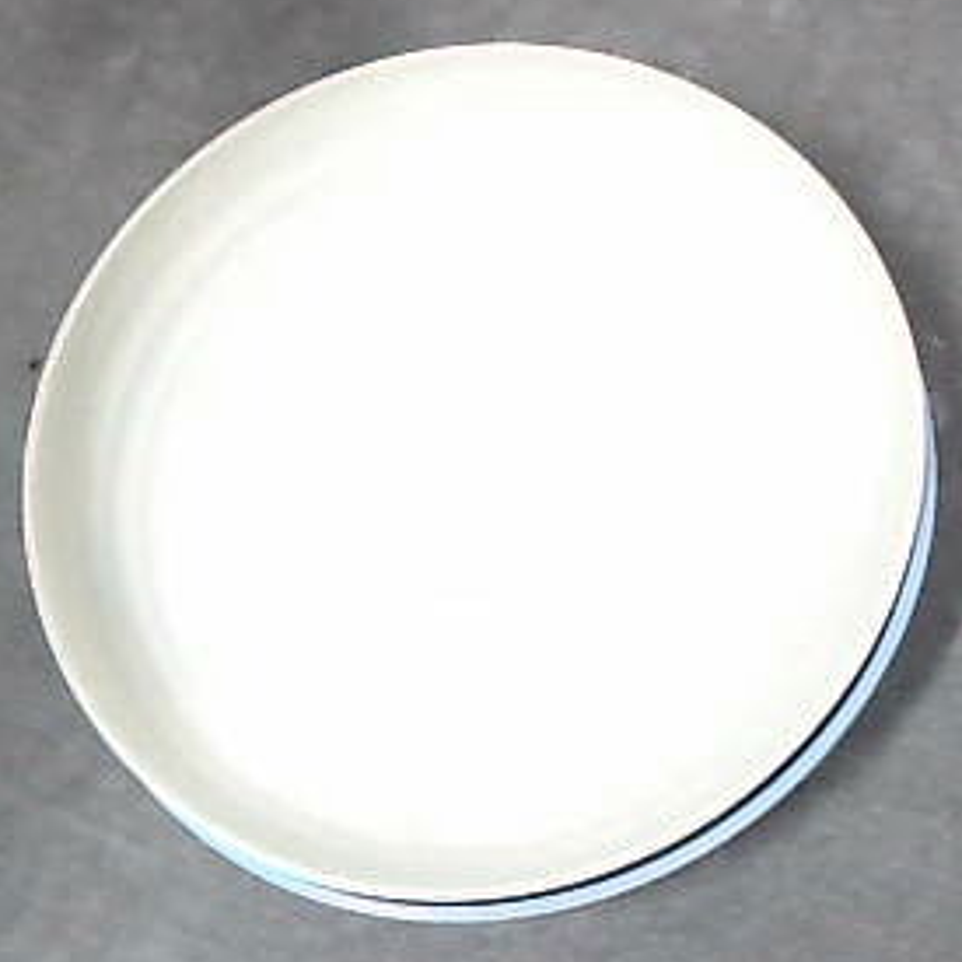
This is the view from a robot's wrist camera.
- the white plate at pixel (477, 474) real width: 8 inches
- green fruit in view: nope
